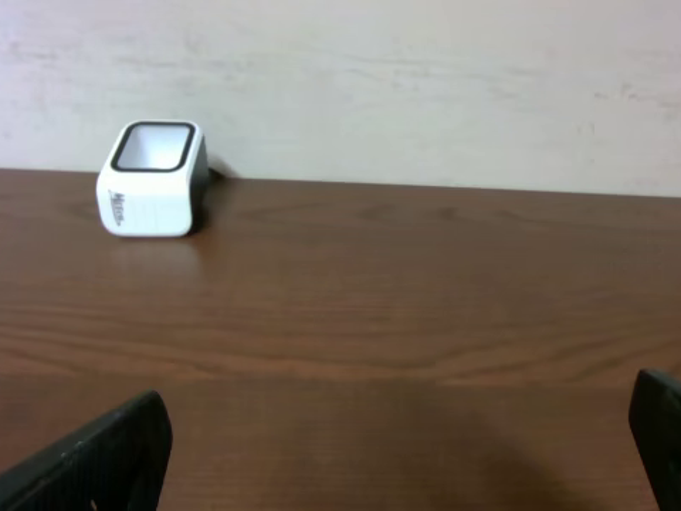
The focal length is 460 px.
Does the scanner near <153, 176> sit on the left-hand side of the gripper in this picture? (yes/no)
Yes
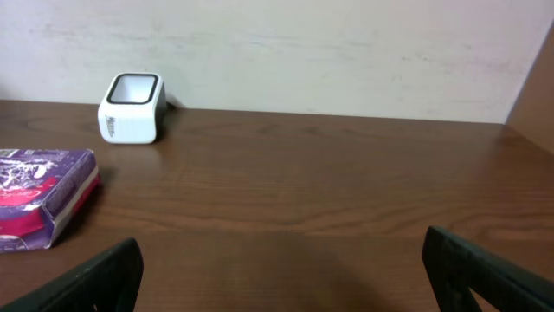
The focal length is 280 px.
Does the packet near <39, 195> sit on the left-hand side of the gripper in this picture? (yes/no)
Yes
